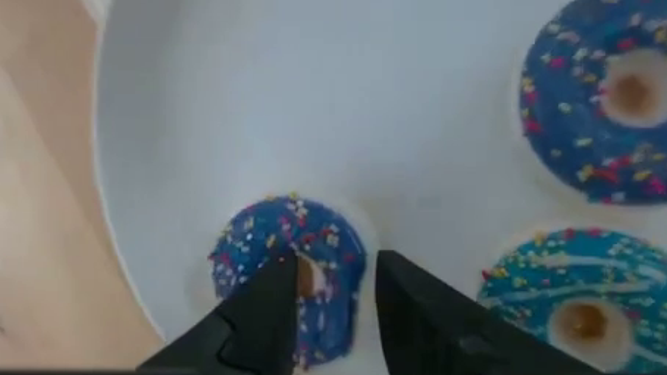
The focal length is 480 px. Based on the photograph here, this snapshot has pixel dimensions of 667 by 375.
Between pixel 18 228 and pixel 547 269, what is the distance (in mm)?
187

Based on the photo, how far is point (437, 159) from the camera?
130 mm

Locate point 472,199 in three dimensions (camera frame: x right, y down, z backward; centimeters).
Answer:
(3.6, 0.3, -12.7)

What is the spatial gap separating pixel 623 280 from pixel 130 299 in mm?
149

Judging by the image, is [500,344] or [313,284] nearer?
[500,344]

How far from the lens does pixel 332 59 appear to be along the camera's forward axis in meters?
0.138

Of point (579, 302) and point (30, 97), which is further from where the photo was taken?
point (30, 97)

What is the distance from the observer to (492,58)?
12.6cm

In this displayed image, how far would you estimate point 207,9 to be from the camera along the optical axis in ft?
0.473

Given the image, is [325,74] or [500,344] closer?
[500,344]

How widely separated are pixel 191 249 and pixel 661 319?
0.118 metres

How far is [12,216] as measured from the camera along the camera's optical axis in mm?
181

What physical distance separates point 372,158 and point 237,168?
1.66 inches

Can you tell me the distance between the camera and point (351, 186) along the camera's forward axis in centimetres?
13.6

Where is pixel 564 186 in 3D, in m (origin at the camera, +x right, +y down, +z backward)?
(0.052, 0.000, -0.110)

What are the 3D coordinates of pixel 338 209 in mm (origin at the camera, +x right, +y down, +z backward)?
(1, 6, -133)

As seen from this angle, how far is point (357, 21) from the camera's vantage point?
136 millimetres

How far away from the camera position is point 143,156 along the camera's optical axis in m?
0.143

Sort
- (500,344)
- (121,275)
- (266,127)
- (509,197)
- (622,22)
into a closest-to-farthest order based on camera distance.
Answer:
(500,344) → (622,22) → (509,197) → (266,127) → (121,275)

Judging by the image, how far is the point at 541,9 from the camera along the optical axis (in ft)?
0.401

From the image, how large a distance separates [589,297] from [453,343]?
0.055m

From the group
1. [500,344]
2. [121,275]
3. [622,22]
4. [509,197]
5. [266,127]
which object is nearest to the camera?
[500,344]

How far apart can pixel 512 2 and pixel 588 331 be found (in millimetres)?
81
